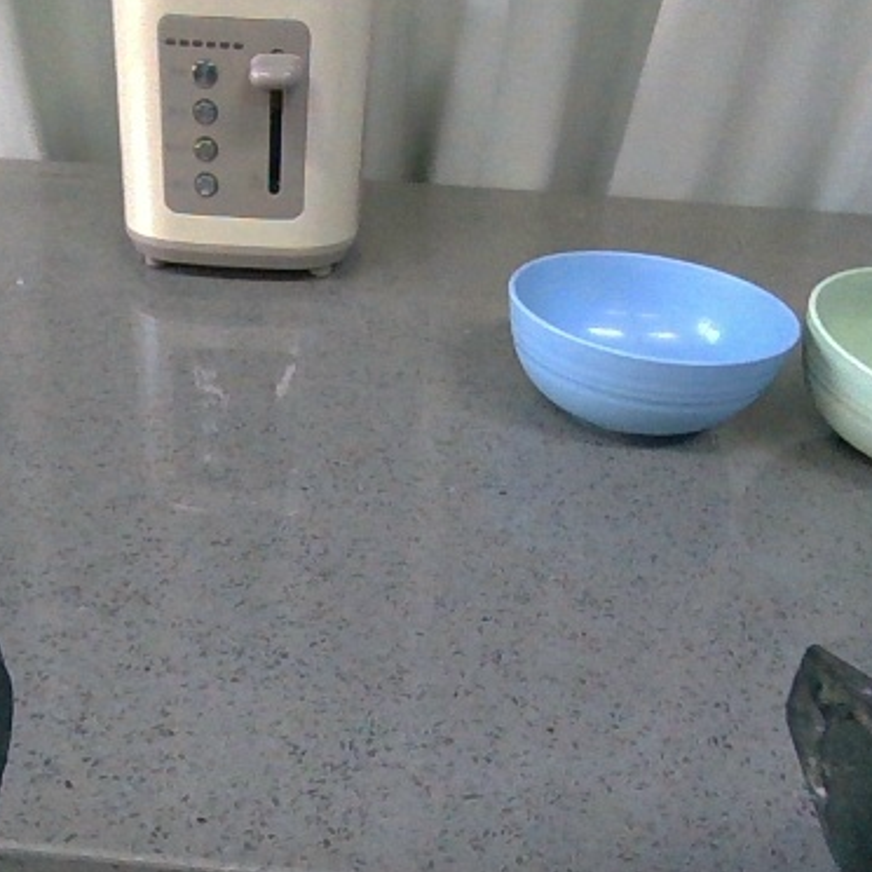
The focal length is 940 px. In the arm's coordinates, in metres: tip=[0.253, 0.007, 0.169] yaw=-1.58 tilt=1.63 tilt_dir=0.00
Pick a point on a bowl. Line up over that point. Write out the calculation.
Bowl: pixel (598, 350)
Spot straight below the gripper: below the picture
Error right in the picture ≈ 0.116 m
Error up in the picture ≈ 0.294 m
Picture right, in the arm's axes = (cos(yaw), sin(yaw)) = (cos(-1.58), sin(-1.58)) = (-0.009, -1.000)
Picture up, in the arm's axes = (-sin(yaw), cos(yaw)) = (1.000, -0.009)
Move = error right · picture right + error up · picture up = 0.116 · (-0.009, -1.000) + 0.294 · (1.000, -0.009) = (0.293, -0.119) m
Goal = tip + move = (0.253, 0.007) + (0.293, -0.119) = (0.546, -0.112) m
Distance to move = √(0.293² + (-0.119)²) = 0.316 m
Lined up to begin with (within 0.02 m)? 0.316 ≥ 0.02, so no
